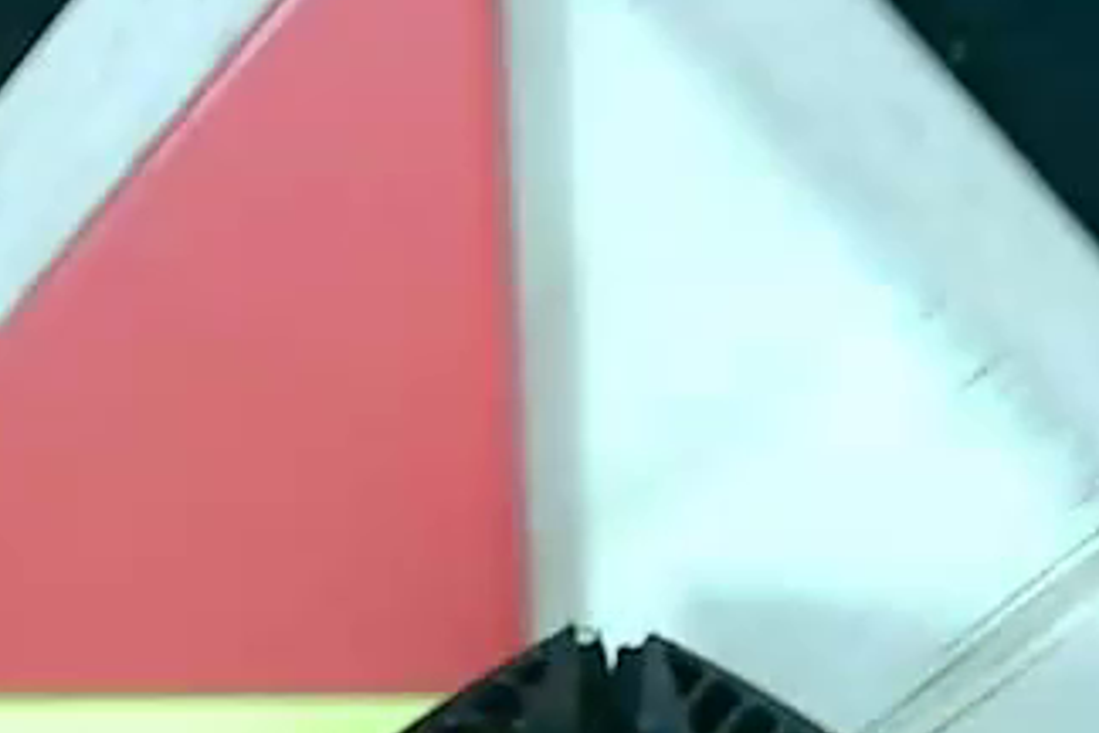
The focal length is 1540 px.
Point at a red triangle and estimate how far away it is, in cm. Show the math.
Location: (222, 466)
Opposite edges: (89, 228), (524, 596)
Size in pixels = √((524 − 89)² + (596 − 228)²) = 570 px
Real size ≈ 4.5 cm
Distance from the camera = focal length × real size / size in pixels = 1540 × 4.5 / 570 = 12.2 cm
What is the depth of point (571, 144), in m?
0.117
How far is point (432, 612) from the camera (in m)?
0.132
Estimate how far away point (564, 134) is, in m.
0.117
